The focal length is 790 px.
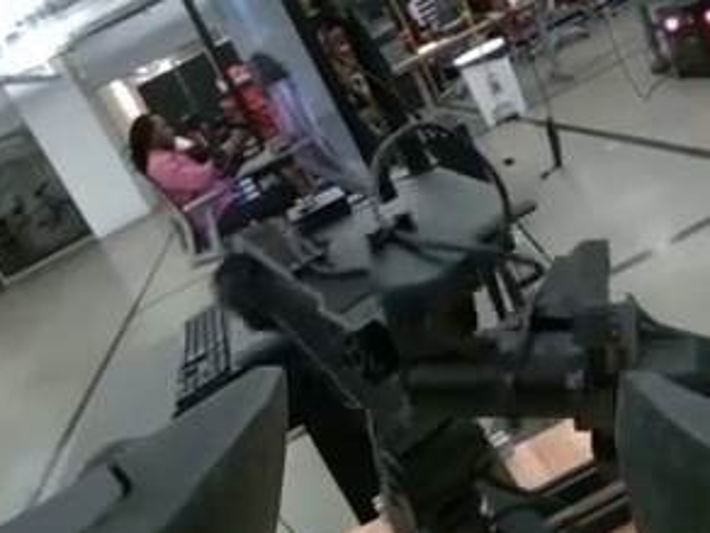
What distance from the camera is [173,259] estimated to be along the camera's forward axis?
5107 mm

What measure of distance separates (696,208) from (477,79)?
2.334 meters

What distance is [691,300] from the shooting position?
2579mm

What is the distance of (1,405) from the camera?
4.235 m

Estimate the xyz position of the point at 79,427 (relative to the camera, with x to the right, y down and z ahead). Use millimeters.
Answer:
(-1238, 723, 3597)

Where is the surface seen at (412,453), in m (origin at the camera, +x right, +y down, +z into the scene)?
(0.044, 0.143, 0.605)

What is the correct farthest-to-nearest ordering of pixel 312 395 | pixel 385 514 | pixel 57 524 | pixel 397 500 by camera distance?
pixel 312 395
pixel 385 514
pixel 397 500
pixel 57 524

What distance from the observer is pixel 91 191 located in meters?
5.332

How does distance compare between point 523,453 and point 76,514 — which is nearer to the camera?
point 76,514

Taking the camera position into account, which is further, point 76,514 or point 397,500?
point 397,500

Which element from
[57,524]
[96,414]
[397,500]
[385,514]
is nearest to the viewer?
[57,524]

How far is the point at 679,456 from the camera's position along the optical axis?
86 mm

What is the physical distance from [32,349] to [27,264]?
850mm

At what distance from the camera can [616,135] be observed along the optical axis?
4582mm

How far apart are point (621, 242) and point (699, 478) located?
10.981ft

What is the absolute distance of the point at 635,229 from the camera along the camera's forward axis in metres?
3.269

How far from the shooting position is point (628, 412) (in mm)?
102

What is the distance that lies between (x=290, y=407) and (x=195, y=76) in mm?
4495

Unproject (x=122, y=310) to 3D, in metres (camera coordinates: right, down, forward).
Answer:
(-1.383, 0.262, 4.778)

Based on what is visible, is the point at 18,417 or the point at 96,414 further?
the point at 18,417

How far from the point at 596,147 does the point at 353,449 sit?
12.790 feet

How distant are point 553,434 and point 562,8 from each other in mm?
5033

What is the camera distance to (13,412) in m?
4.067
